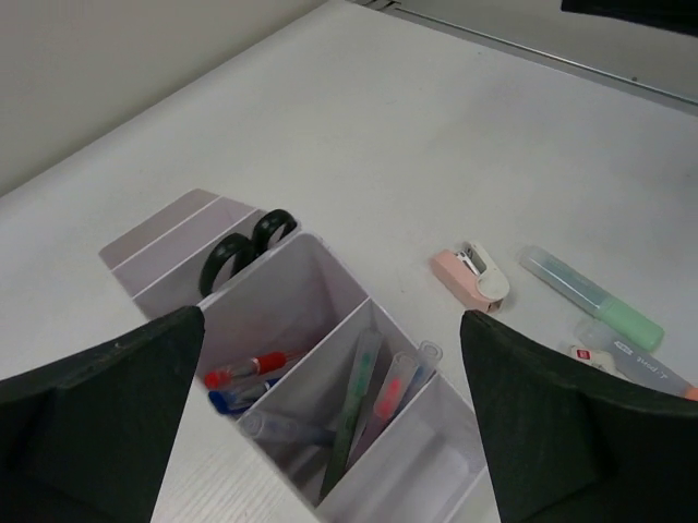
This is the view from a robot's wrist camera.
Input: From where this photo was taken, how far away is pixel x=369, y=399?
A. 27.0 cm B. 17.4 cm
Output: A.
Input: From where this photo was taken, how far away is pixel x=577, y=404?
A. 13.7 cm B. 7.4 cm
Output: B.
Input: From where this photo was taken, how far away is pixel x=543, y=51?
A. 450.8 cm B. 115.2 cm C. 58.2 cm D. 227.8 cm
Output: C.
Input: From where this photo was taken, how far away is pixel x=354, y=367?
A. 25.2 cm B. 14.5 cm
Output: A.
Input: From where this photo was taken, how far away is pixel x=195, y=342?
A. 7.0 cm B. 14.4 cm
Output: B.
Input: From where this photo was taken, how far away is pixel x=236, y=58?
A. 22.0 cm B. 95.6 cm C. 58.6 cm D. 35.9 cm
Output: C.
